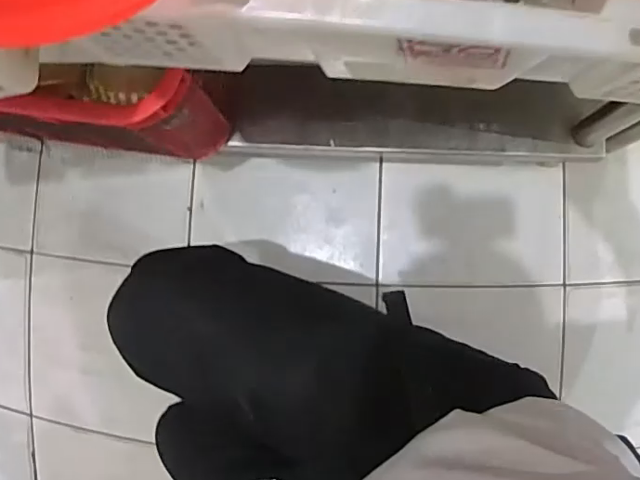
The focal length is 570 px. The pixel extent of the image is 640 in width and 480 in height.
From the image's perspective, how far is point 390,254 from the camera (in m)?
0.88

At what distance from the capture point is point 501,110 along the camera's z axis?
70.9cm

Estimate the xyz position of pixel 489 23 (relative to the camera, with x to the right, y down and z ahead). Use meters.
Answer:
(0.059, -0.075, 0.184)

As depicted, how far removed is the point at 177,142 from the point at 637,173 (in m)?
0.72

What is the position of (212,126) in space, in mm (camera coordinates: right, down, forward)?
(-124, -126, 637)

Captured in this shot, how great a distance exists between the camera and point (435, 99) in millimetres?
708

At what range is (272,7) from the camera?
0.609 ft

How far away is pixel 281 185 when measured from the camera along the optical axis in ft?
2.90

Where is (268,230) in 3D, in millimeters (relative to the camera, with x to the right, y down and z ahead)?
(-80, -14, 887)

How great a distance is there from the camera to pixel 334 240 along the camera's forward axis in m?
0.88

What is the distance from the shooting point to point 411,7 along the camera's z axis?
0.605 ft

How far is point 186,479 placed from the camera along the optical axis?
2.375ft

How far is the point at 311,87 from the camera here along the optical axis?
2.330 feet
